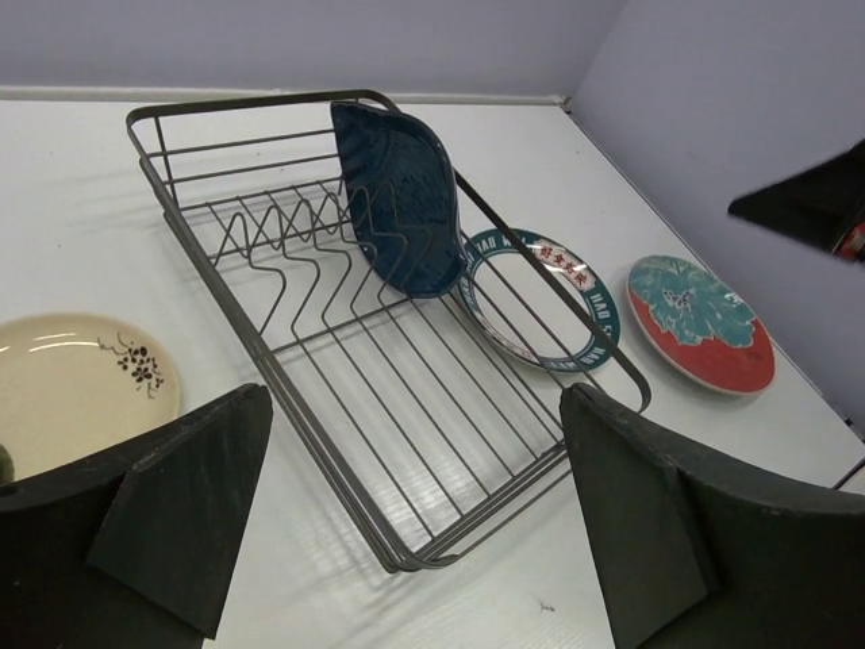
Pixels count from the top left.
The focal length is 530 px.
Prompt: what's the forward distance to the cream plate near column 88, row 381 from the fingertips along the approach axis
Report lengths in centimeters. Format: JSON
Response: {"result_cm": 12.9}

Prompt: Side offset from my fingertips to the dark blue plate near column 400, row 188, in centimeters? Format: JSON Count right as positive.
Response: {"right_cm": -2.5}

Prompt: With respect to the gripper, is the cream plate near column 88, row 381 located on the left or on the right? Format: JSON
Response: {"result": "left"}

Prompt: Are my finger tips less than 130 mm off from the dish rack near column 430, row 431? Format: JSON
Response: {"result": false}

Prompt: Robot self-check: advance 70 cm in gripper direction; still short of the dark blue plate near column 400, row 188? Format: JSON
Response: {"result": false}

